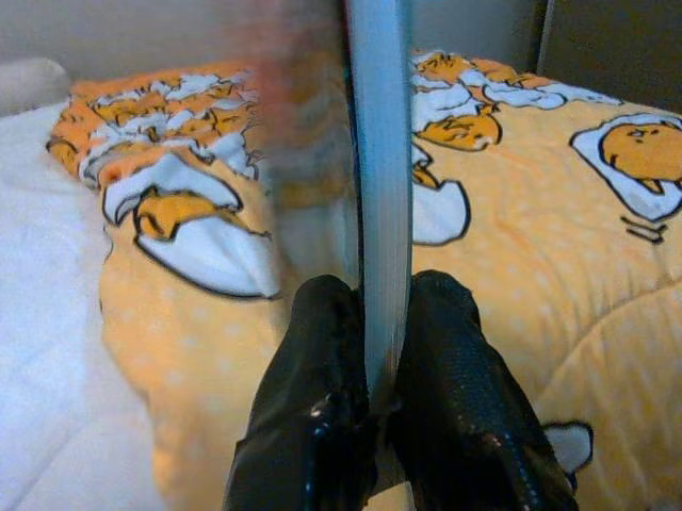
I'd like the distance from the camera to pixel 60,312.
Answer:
Depth: 398 mm.
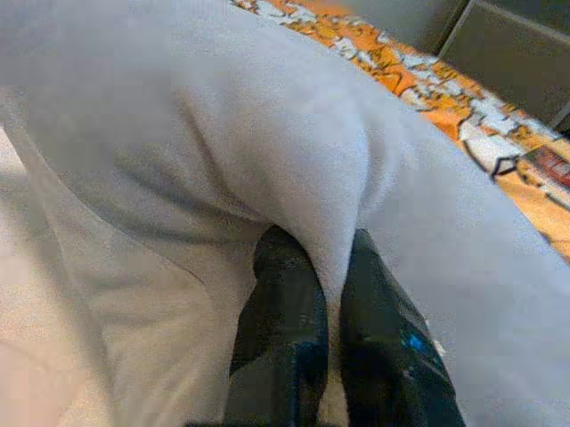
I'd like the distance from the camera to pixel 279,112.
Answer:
Depth: 91 mm.
